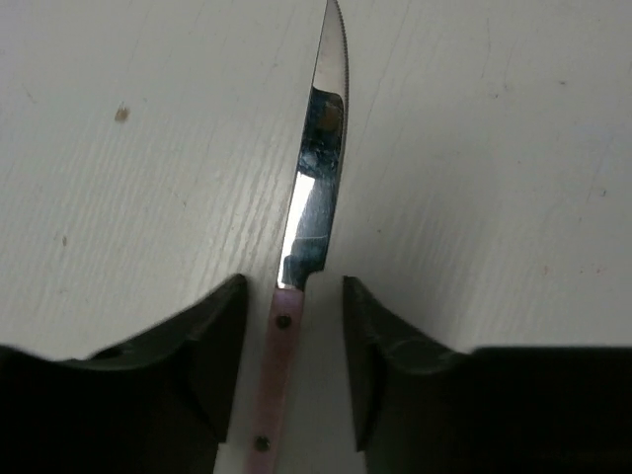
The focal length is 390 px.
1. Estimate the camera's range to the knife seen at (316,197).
approximately 148 mm
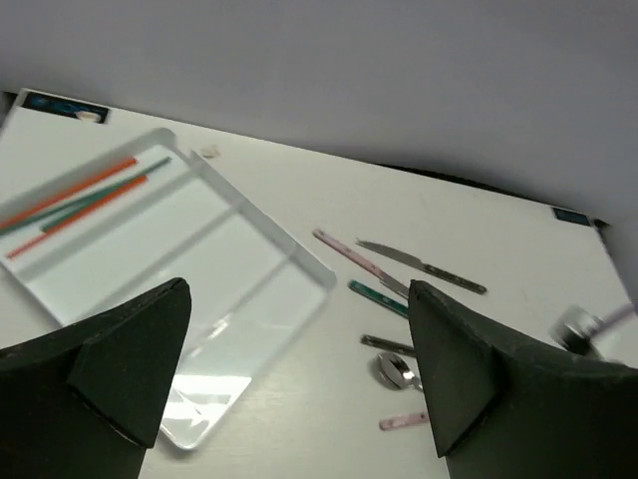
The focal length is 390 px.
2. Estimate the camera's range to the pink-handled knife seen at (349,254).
approximately 586 mm
